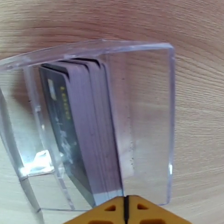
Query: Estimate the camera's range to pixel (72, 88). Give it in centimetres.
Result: 7.4 cm
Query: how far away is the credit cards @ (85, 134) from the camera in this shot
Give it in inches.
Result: 3.2 in
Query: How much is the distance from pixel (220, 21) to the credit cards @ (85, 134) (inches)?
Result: 6.0 in
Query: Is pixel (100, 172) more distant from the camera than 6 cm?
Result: yes
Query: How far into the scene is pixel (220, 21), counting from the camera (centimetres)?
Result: 14.0 cm
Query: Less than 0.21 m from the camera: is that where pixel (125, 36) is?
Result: yes
